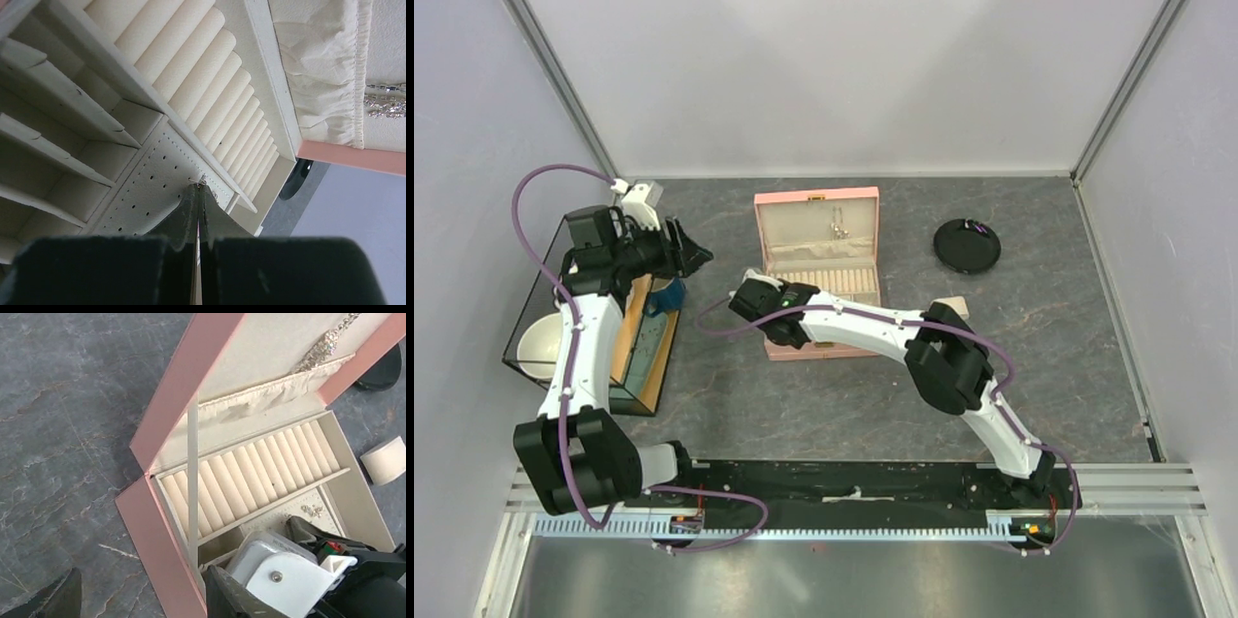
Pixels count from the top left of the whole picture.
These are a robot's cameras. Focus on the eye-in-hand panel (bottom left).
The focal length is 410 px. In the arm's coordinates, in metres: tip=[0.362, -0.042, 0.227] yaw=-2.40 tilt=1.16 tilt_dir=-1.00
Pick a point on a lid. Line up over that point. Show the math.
Lid: at (332, 342)
Going straight down, the gripper lands at: (53, 605)
Offset right in the picture: about 0.173 m
Offset up in the picture: about 0.189 m
Picture right, in the arm's axes = (cos(yaw), sin(yaw)) = (cos(-2.40), sin(-2.40)) = (-0.737, -0.675)
Picture up, in the arm's axes = (-sin(yaw), cos(yaw)) = (0.675, -0.737)
Move = offset right * picture right + offset up * picture up = 0.173 * (-0.737, -0.675) + 0.189 * (0.675, -0.737) = (0.000, -0.256) m
New position = tip + move = (0.362, -0.042) + (0.000, -0.256) = (0.362, -0.298) m
Length of the move = sqrt(0.000^2 + (-0.256)^2) = 0.256 m
Lined up to begin with (within 0.02 m)? 0.256 >= 0.02, so no
